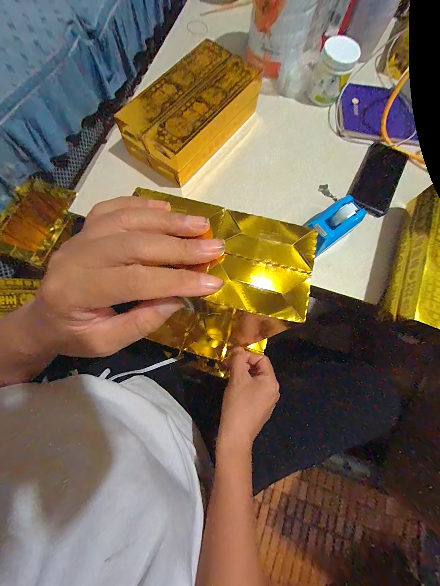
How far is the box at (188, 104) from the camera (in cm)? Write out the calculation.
Edge pixels: (241, 57), (138, 160)
Real size: about 28.2 cm
Apparent size = sqrt((241 - 138)^2 + (160 - 57)^2) = 146 px
Focal length: about 220 px
Depth = focal length * real size / apparent size = 220 * 28.2 / 146 = 42.5 cm
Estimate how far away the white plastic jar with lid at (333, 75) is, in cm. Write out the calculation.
Edge pixels: (349, 37), (315, 105)
Real size: about 15.9 cm
Apparent size = sqrt((349 - 315)^2 + (105 - 37)^2) = 76 px
Depth = focal length * real size / apparent size = 220 * 15.9 / 76 = 46.0 cm
